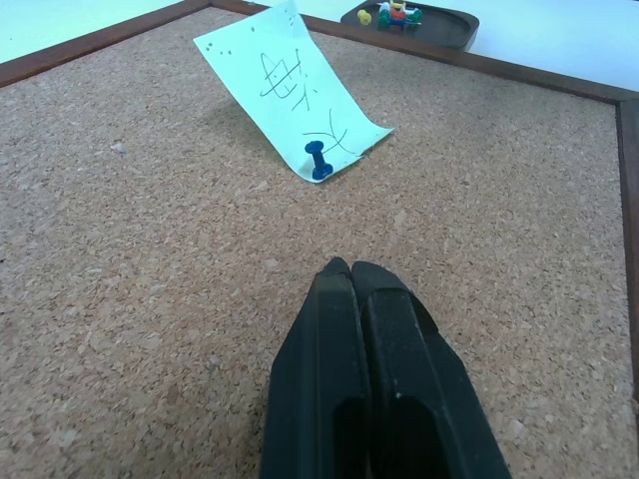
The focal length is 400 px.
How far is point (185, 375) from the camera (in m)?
0.09
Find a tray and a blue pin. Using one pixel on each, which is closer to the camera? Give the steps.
Tray: at (439, 24), depth ≈ 27.8 cm
Blue pin: at (318, 161), depth ≈ 13.7 cm
Compare the depths: 13.7 < 27.8
Answer: blue pin
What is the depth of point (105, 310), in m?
0.10
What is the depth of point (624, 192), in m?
0.15
